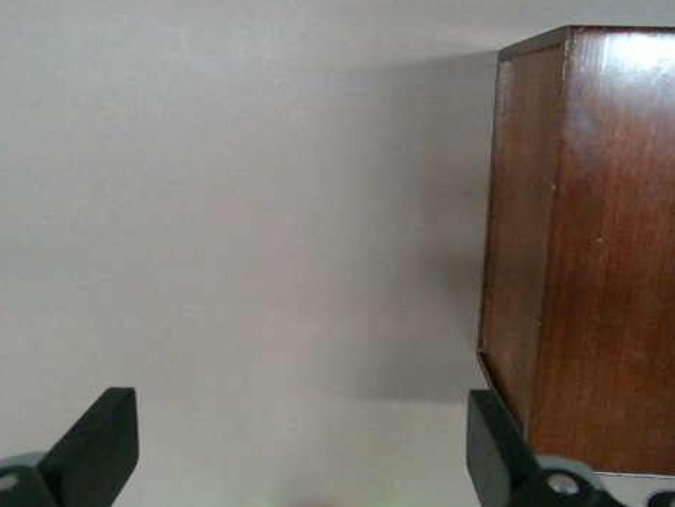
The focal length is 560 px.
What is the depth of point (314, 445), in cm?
69.5
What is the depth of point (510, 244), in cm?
52.9
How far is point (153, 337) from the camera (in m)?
0.681
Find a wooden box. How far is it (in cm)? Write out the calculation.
Pixel: (637, 346)
Opposite edges: (637, 28), (637, 471)
Apparent span = 471 - 28 = 443 px
Physical span ≈ 34.0 cm
Distance = focal length · physical span / apparent span = 560 · 34.0 / 443 = 43.0 cm
